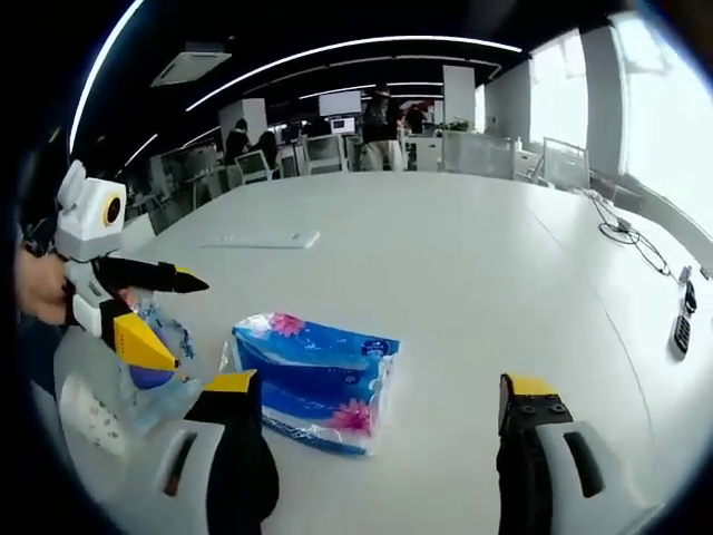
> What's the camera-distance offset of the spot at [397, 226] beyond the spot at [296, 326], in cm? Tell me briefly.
Roughly 19.3 centimetres.
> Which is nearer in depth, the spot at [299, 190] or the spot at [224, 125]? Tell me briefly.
The spot at [299, 190].
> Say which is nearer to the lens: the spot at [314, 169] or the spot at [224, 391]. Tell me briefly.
Looks like the spot at [224, 391].
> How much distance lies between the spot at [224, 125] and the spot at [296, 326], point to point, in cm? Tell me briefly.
Straight line: 590.0 centimetres.
